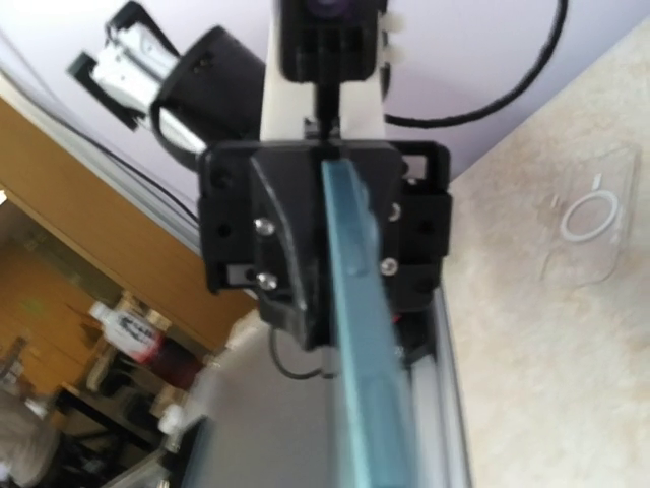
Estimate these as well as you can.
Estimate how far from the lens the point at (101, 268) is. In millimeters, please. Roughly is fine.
The point at (101, 268) is at a depth of 1540 mm.
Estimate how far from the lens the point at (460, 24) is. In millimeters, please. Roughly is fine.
The point at (460, 24) is at a depth of 603 mm.
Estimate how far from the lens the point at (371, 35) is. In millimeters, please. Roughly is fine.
The point at (371, 35) is at a depth of 168 mm.
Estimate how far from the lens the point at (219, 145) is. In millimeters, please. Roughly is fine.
The point at (219, 145) is at a depth of 188 mm.
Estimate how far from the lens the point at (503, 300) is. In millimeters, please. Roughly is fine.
The point at (503, 300) is at a depth of 437 mm.
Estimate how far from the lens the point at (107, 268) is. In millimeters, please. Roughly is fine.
The point at (107, 268) is at a depth of 1537 mm.
